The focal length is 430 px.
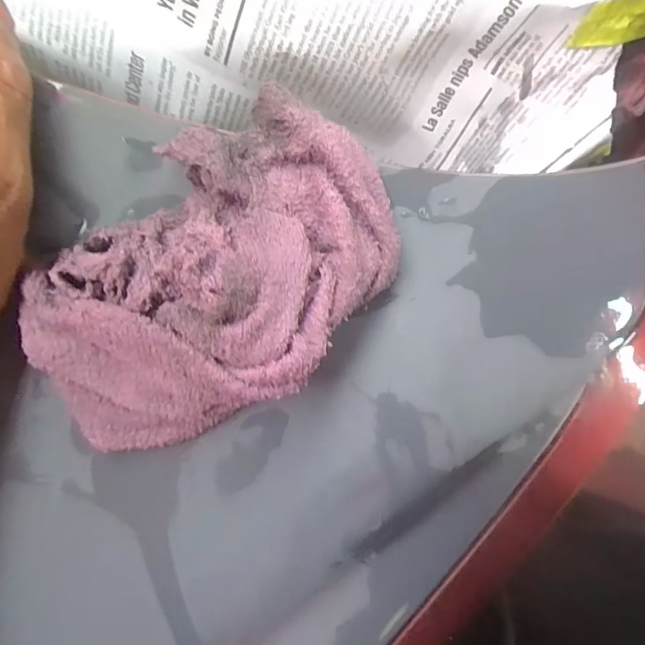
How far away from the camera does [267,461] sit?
0.18 metres

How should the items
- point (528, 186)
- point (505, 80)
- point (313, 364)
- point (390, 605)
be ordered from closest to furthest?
point (313, 364)
point (528, 186)
point (505, 80)
point (390, 605)

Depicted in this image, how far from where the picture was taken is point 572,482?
243 millimetres

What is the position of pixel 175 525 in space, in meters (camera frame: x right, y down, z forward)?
(-0.061, 0.085, 0.185)

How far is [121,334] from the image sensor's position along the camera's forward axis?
5.36 inches

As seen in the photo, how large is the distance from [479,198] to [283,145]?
0.257 ft

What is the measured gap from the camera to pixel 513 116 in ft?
0.67

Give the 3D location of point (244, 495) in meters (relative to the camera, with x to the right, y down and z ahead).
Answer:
(-0.033, 0.073, 0.186)

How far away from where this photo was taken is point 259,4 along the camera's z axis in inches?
6.46

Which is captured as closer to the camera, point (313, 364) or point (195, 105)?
point (313, 364)

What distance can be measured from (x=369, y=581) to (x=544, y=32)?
0.905 feet

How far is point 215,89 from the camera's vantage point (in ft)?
0.62

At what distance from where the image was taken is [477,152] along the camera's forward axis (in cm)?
21.6

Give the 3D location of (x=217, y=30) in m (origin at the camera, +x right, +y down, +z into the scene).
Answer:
(-0.042, -0.117, 0.171)

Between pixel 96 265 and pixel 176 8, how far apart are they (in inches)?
4.47

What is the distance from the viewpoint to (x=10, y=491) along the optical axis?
0.18 m

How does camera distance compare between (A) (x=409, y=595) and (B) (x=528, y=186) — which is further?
(A) (x=409, y=595)

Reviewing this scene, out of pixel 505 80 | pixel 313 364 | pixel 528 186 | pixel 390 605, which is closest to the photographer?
pixel 313 364

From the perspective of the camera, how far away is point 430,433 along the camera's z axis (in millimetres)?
190

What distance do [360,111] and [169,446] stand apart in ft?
0.54

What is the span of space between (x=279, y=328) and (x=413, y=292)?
66 mm

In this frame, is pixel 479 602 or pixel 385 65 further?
pixel 479 602
